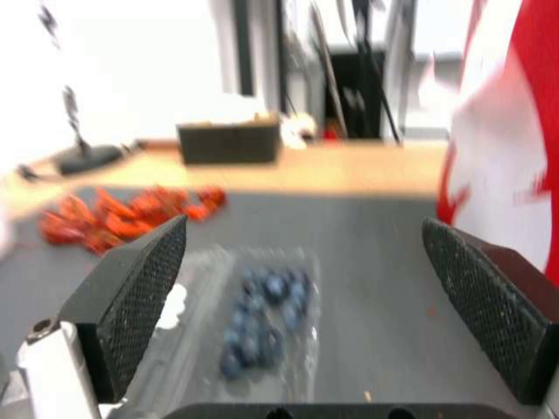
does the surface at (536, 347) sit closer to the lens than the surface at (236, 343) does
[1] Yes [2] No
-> 1
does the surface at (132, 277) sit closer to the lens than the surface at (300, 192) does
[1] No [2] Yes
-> 2
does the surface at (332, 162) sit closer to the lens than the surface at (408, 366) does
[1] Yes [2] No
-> 2
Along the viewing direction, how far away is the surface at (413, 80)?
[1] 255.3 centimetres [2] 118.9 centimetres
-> 1
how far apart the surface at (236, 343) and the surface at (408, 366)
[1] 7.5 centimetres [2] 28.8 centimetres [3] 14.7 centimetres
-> 3
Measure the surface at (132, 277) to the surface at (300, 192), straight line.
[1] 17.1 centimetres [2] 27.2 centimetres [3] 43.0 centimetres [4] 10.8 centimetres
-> 3
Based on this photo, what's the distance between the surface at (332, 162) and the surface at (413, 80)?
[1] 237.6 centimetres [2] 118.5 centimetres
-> 1
